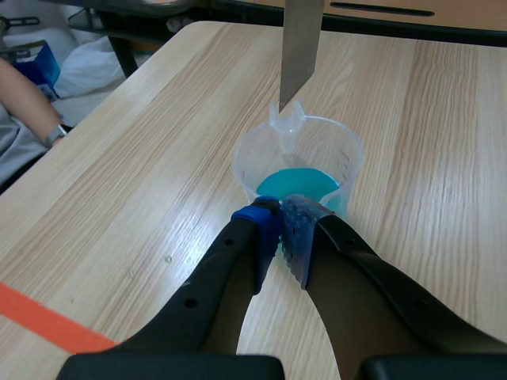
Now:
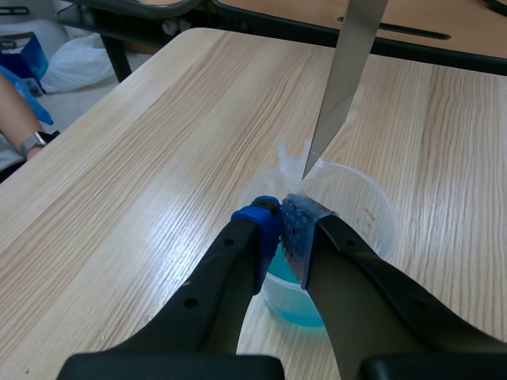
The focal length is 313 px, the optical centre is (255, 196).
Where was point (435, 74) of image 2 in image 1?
[419, 47]
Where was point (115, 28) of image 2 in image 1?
[122, 29]
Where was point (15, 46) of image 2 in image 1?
[29, 54]
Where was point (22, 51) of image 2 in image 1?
[36, 59]
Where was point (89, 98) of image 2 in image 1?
[99, 100]
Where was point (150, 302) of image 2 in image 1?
[169, 245]
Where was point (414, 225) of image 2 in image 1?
[395, 174]
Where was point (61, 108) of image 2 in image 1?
[74, 111]
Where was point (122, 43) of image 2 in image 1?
[129, 44]
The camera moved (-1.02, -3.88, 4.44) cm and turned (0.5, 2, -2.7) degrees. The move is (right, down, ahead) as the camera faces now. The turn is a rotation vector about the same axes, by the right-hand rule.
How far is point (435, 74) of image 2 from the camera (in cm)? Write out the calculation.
Same point in image 1: (419, 47)
Lens distortion: small
Without the rotation = (419, 47) rotated by (-0.5, -2, 2.7) degrees = (411, 60)
Disparity in x = 411 - 435 = -24 px
Pixels from centre = 411 - 255 = 156 px
Depth = (focal length · move right - pixels from centre · move ahead) / disparity = (313 · (-1.02) - 156 · 4.44) / (-24) = (-319.26 - 692.64) / (-24) = -1011.9 / (-24) = 42.2 cm
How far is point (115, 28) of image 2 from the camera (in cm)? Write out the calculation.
Same point in image 1: (122, 29)
Lens distortion: small
Without the rotation = (122, 29) rotated by (-0.5, -2, 2.7) degrees = (118, 24)
Disparity in y = 24 - 28 = -4 px, too small to triangulate
Depth ≈ 92.5 cm
